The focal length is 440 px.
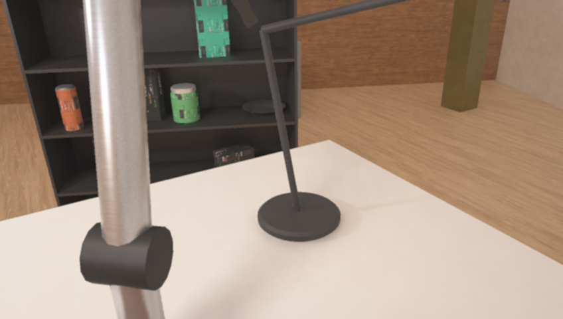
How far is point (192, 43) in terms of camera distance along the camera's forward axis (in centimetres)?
141.9

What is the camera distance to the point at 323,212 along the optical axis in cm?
72.8

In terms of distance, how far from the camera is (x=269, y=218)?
715mm

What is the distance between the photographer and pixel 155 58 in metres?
1.328

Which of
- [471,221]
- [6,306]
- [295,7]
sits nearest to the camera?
[6,306]

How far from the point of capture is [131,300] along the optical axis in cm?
40.7

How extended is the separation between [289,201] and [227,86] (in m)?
0.817

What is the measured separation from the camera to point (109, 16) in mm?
344

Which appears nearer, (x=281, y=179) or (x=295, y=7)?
(x=281, y=179)

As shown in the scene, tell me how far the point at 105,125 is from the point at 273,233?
0.382 metres

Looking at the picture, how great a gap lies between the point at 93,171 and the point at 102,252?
4.034 ft

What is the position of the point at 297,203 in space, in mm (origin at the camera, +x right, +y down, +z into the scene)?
(26, 72, 728)

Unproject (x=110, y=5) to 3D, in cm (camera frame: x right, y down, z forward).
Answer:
(-13.4, -12.0, 34.3)

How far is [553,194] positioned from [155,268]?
87.01 inches

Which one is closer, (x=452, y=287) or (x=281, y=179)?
(x=452, y=287)

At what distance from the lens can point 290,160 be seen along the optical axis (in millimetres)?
707

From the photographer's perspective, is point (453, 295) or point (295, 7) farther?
point (295, 7)

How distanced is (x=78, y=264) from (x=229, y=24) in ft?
3.182

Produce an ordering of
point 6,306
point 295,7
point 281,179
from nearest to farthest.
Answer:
point 6,306, point 281,179, point 295,7

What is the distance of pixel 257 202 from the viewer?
31.53 inches

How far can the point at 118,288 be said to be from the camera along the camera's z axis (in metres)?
0.402

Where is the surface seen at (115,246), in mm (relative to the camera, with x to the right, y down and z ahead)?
(-147, 76, 386)

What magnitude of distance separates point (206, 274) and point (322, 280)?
0.537ft
